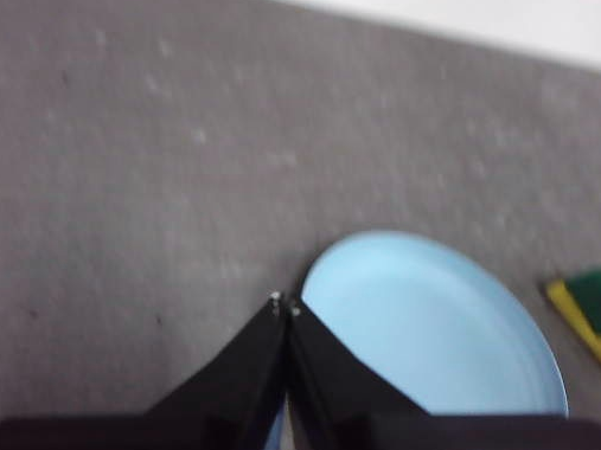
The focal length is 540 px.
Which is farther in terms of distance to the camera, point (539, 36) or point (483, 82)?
point (539, 36)

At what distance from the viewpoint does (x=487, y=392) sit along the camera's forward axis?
39.6cm

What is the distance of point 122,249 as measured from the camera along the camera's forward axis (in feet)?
1.230

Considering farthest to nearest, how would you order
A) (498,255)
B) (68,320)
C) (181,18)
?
(181,18), (498,255), (68,320)

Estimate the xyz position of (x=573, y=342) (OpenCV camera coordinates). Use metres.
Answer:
(0.231, 0.100, 0.470)

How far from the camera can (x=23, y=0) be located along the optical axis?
53.6 centimetres

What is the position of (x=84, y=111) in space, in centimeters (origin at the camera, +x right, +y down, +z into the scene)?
(-18.6, -9.8, 45.6)

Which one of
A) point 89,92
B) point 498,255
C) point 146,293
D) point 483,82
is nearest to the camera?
point 146,293

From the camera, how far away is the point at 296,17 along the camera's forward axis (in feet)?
2.423

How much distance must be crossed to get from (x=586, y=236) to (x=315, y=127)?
0.318 m

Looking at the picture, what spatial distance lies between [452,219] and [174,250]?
0.931ft

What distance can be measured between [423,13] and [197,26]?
0.403 m

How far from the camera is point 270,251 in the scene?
0.422m

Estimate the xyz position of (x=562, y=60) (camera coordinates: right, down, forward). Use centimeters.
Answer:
(47.6, -29.9, 98.7)

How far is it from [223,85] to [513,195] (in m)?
0.341

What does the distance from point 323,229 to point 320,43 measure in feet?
1.134

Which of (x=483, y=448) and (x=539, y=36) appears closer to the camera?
(x=483, y=448)

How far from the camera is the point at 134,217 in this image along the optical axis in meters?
0.397

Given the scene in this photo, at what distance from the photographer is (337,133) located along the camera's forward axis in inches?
22.50

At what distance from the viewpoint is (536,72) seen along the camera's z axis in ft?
2.956

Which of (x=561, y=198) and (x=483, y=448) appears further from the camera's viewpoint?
(x=561, y=198)

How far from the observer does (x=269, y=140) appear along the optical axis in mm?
522

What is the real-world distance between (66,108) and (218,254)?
0.189m
